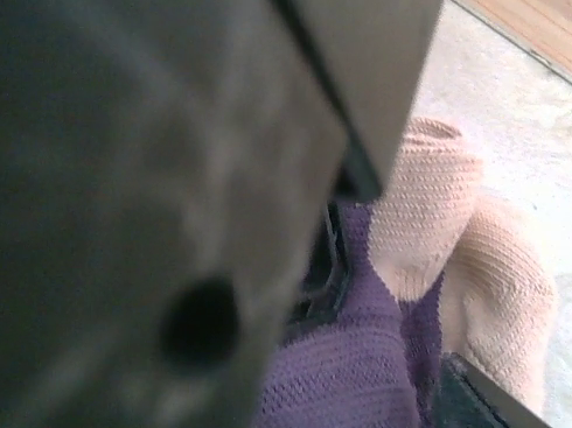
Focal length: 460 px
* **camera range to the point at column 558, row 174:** 15 cm
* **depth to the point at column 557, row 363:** 13 cm
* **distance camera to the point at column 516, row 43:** 16 cm
